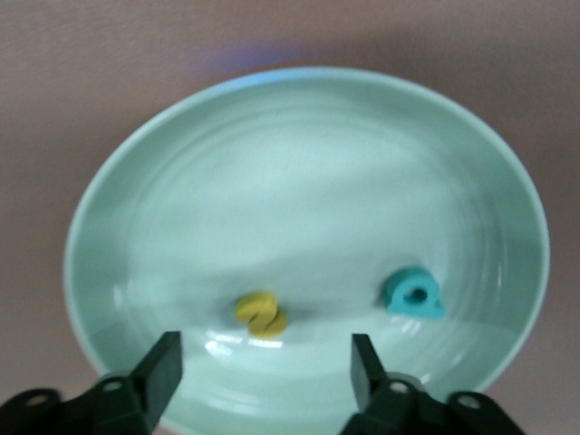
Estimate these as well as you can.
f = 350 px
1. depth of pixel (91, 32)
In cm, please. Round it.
12 centimeters.
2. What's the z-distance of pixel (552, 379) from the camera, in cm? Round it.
21 centimeters.
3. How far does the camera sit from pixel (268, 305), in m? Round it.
0.17 meters.
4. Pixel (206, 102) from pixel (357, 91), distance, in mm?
50 millimeters.
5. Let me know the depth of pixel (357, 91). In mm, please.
117 millimeters.
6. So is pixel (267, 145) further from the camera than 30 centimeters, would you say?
Nope.
